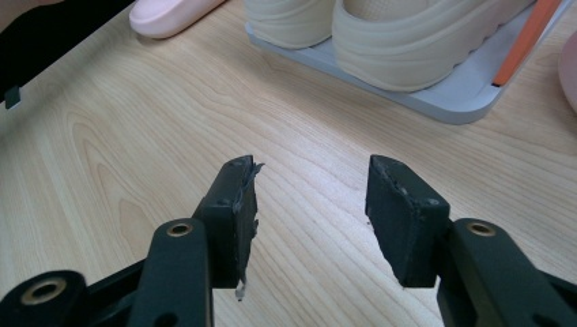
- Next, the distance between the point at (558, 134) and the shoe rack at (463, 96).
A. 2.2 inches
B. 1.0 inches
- A.
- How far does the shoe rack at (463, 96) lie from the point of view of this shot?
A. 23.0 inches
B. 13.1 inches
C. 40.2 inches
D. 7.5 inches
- D.
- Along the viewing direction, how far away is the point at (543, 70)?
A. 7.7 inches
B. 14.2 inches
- A.
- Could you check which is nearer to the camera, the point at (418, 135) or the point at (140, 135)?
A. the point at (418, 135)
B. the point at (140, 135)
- A.
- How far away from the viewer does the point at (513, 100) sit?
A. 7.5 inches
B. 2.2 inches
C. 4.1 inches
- A.
